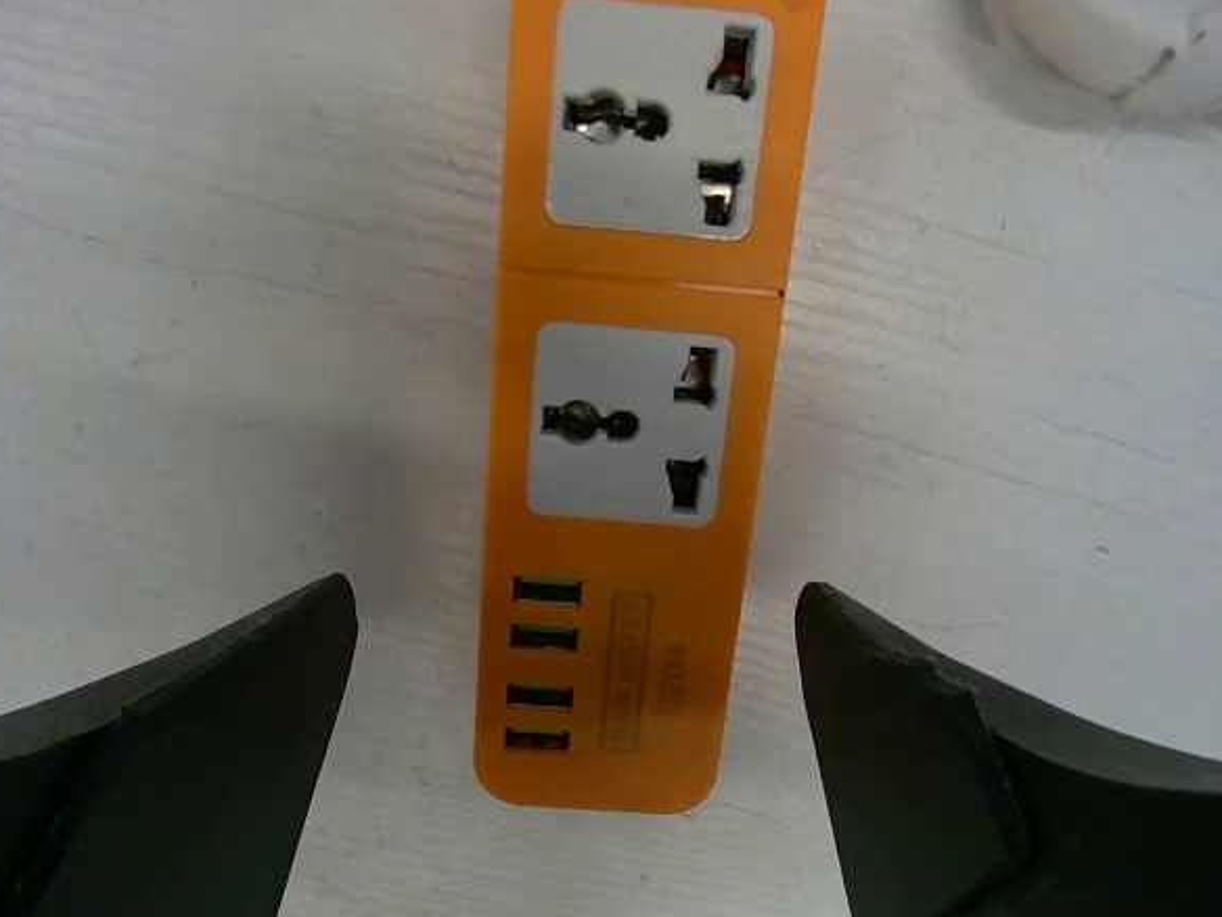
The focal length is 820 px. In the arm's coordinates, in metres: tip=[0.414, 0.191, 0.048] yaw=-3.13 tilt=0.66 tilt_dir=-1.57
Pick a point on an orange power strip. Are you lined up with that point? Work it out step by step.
Orange power strip: pixel (660, 109)
Spot straight below the gripper: (573, 599)
Gap right in the image ≈ 0.014 m
Gap up in the image ≈ 0.083 m
Image right, in the arm's axes = (cos(yaw), sin(yaw)) = (cos(-3.13), sin(-3.13)) = (-1.000, -0.012)
Image up, in the arm's axes = (-sin(yaw), cos(yaw)) = (0.012, -1.000)
Move = gap right · image right + gap up · image up = 0.014 · (-1.000, -0.012) + 0.083 · (0.012, -1.000) = (-0.013, -0.083) m
New position = tip + move = (0.414, 0.191) + (-0.013, -0.083) = (0.401, 0.108) m
Distance to move = √((-0.013)² + (-0.083)²) = 0.084 m
Lined up (within 0.02 m)? 0.084 ≥ 0.02, so no
